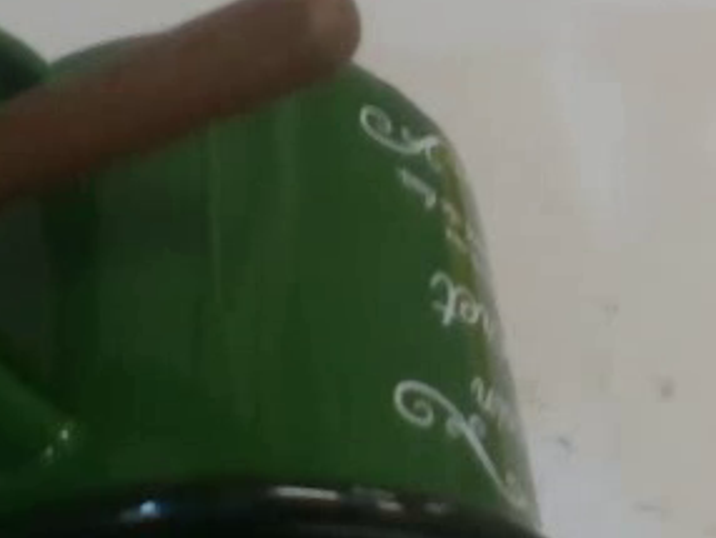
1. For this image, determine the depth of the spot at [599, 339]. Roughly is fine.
The spot at [599, 339] lies at roughly 46 centimeters from the camera.
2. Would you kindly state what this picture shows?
The picture shows a close-up of a shiny green, mug-like object with white ornamental lettering and a brown, finger-like shape across its upper part, against a pale background.
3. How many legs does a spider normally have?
Eight legs
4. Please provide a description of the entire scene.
A glossy green object resembling a mug, with a dark, shiny rim and white decorative script, fills much of the view. A brown, rounded, finger-like shape extends across its upper part from the left. The background is a pale, off-white surface with a few faint dark specks.
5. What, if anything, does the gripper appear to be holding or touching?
A glossy green, mug-like object
